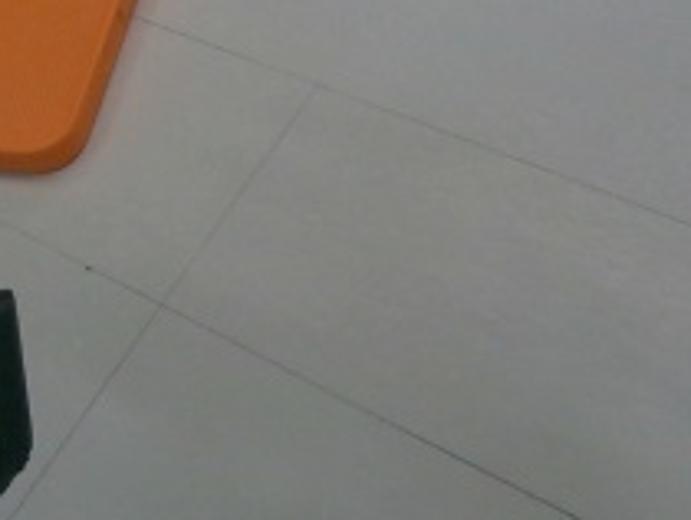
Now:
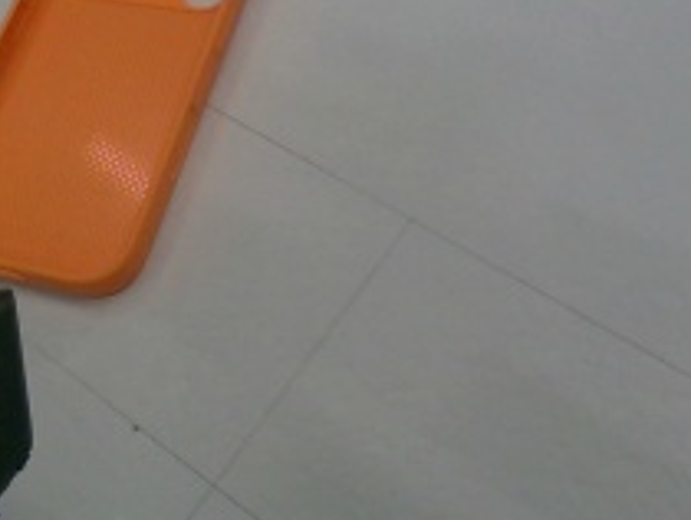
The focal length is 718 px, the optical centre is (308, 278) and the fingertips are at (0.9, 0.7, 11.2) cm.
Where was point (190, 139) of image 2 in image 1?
[120, 40]
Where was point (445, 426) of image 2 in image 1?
[360, 235]
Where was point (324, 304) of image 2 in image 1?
[247, 155]
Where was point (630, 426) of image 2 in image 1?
[515, 217]
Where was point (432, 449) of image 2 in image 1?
[350, 253]
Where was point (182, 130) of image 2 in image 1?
[111, 33]
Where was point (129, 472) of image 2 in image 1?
[86, 303]
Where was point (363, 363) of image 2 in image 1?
[285, 196]
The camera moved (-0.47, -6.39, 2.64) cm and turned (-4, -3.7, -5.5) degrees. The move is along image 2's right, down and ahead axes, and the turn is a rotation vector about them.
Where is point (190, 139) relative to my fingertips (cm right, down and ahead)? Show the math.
Same point in image 1: (120, 40)
Lens distortion: small
With the camera's turn undone = (120, 40) rotated by (4, 3.7, 5.5) degrees = (191, -28)
Parallax in y = -28 - 139 = -167 px
Pixels from centre = -28 - 278 = -306 px
Depth = (focal length * move down - pixels from centre * move ahead) / parallax = (718 * (-6.39) - (-306) * 2.64) / (-167) = (-4588.02 - (-807.84)) / (-167) = -3780.18 / (-167) = 22.6 cm
Right of the camera = (x - centre x) * depth / focal length = (190 - 308) * 22.6 / 718 = -3.7 cm
Down from the camera = (y - centre y) * depth / focal length = (139 - 278) * 22.6 / 718 = -4.4 cm
From the fingertips = (right, down, depth) - fingertips = (-3.7, -4.4, 22.6) - (0.9, 0.7, 11.2) = (-4.6, -5.1, 11.4) cm
Between the fingers? no
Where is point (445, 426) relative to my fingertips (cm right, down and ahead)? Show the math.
Same point in image 1: (360, 235)
Lens distortion: small
With the camera's turn undone = (360, 235) rotated by (4, 3.7, 5.5) degrees = (414, 191)
Parallax in y = 191 - 426 = -235 px
Pixels from centre = 191 - 278 = -87 px
Depth = (focal length * move down - pixels from centre * move ahead) / parallax = (718 * (-6.39) - (-87) * 2.64) / (-235) = (-4588.02 - (-229.68)) / (-235) = -4358.34 / (-235) = 18.5 cm
Right of the camera = (x - centre x) * depth / focal length = (445 - 308) * 18.5 / 718 = 3.5 cm
Down from the camera = (y - centre y) * depth / focal length = (426 - 278) * 18.5 / 718 = 3.8 cm
From the fingertips = (right, down, depth) - fingertips = (3.5, 3.8, 18.5) - (0.9, 0.7, 11.2) = (2.6, 3.1, 7.3) cm
Between the fingers? no
